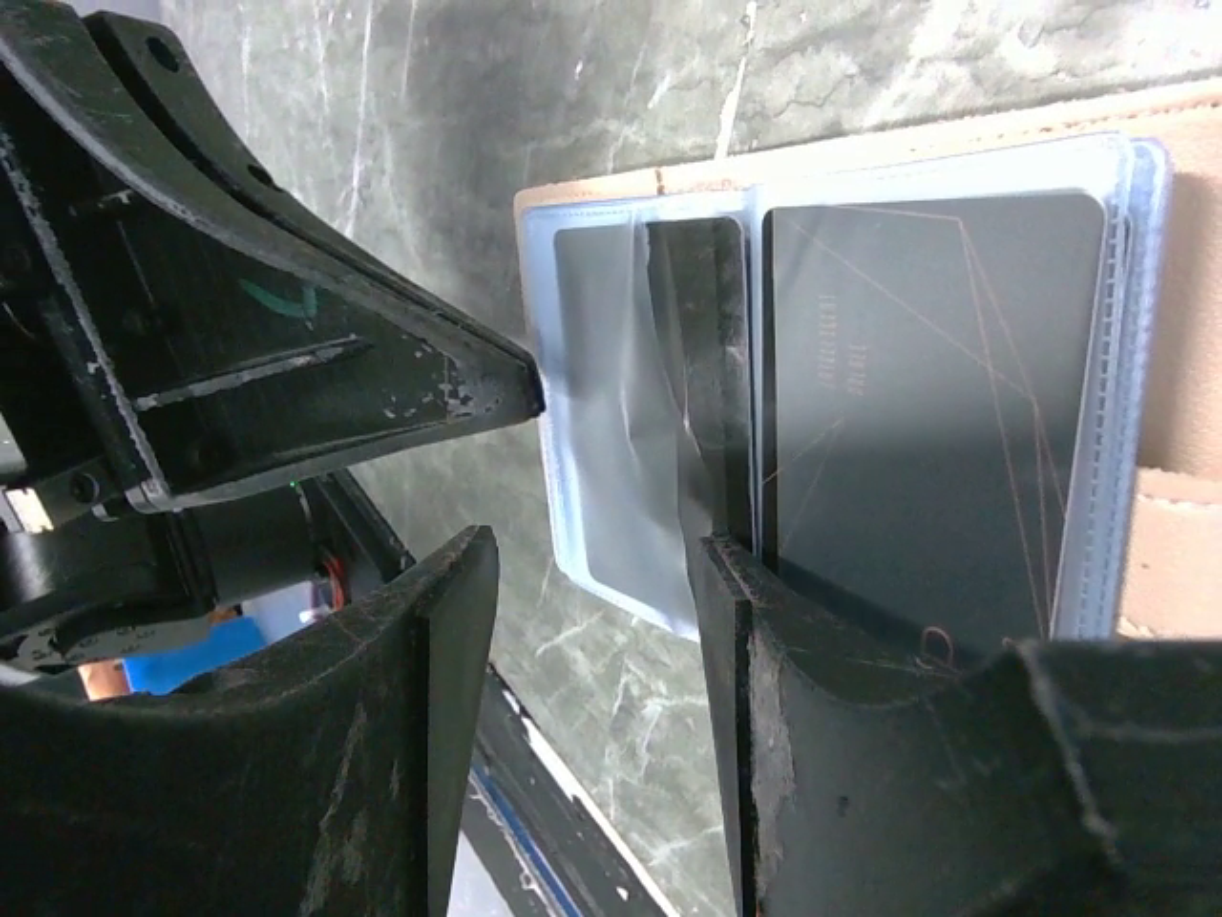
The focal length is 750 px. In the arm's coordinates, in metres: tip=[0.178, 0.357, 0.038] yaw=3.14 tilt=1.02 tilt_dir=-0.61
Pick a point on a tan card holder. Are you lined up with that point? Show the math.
Tan card holder: at (1173, 577)
Going straight down, the gripper lands at: (679, 514)
Offset right in the image ~ 0.084 m
Offset up in the image ~ 0.021 m (as if seen from straight overhead; perspective puts the point's pixel below the landing spot)
Image right, in the arm's axes = (cos(yaw), sin(yaw)) = (cos(3.14), sin(3.14)) = (-1.000, 0.002)
Image up, in the arm's axes = (-sin(yaw), cos(yaw)) = (-0.002, -1.000)
Move = offset right * image right + offset up * image up = 0.084 * (-1.000, 0.002) + 0.021 * (-0.002, -1.000) = (-0.084, -0.021) m
Goal = tip + move = (0.178, 0.357) + (-0.084, -0.021) = (0.094, 0.336) m
Distance to move = sqrt((-0.084)**2 + (-0.021)**2) = 0.087 m
Lined up (within 0.02 m)? 0.087 >= 0.02, so no
